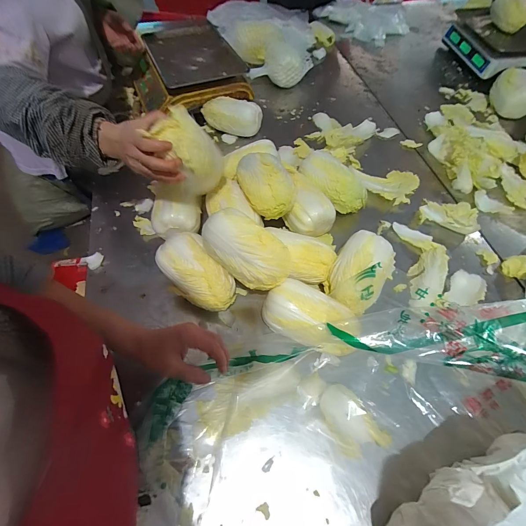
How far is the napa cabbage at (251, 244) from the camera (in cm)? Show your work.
Edge pixels: (209, 215), (282, 281)
Physical span ≈ 17.2 cm
Span in the image = sqrt((282 - 209)^2 + (281 - 215)^2) = 98 px
Focal length ≈ 290 px
Distance = focal length * physical span / span in the image = 290 * 17.2 / 98 = 50.9 cm
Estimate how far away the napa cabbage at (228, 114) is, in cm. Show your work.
Edge pixels: (200, 110), (261, 122)
Physical span ≈ 18.2 cm
Span in the image = sqrt((261 - 200)^2 + (122 - 110)^2) = 62 px
Distance = focal length * physical span / span in the image = 290 * 18.2 / 62 = 85.1 cm
